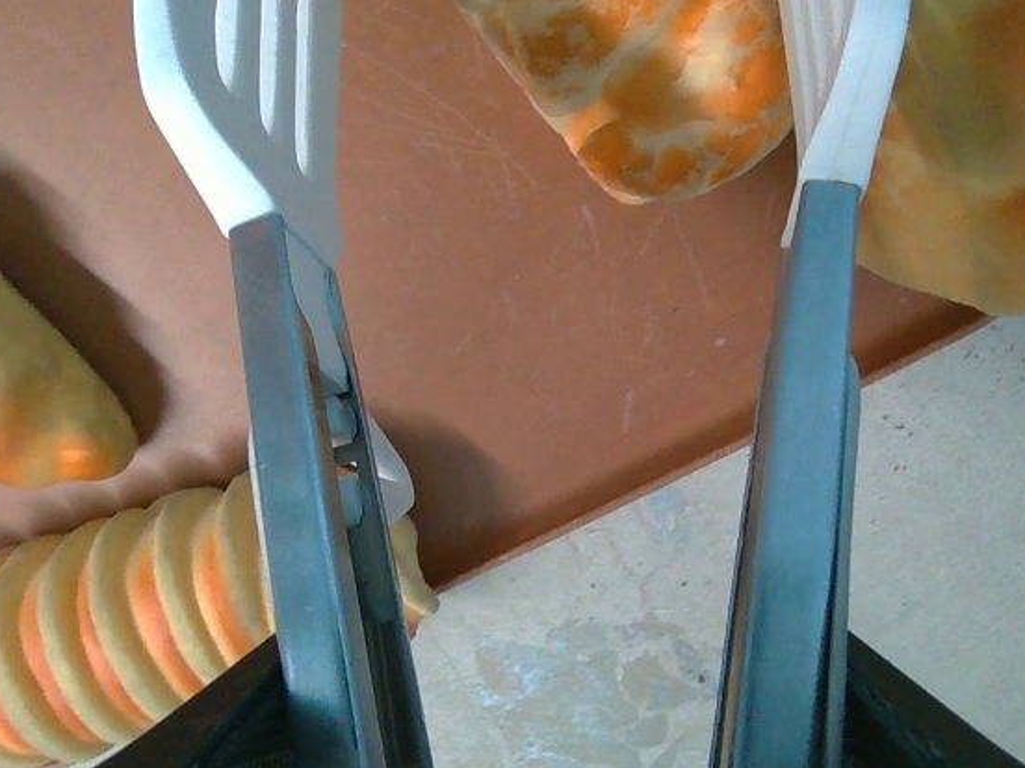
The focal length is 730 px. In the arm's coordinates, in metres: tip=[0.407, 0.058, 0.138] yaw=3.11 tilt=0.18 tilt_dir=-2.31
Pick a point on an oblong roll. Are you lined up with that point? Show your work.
Oblong roll: at (635, 73)
Where the gripper would land: (502, 351)
Gap right in the image ≈ 0.027 m
Gap up in the image ≈ 0.072 m
Image right, in the arm's axes = (cos(yaw), sin(yaw)) = (cos(3.11), sin(3.11)) = (-1.000, 0.032)
Image up, in the arm's axes = (-sin(yaw), cos(yaw)) = (-0.032, -1.000)
Move = gap right × image right + gap up × image up = 0.027 × (-1.000, 0.032) + 0.072 × (-0.032, -1.000) = (-0.029, -0.071) m
New position = tip + move = (0.407, 0.058) + (-0.029, -0.071) = (0.378, -0.013) m
Distance to move = √((-0.029)² + (-0.071)²) = 0.077 m
Lined up (within 0.02 m)? 0.077 ≥ 0.02, so no
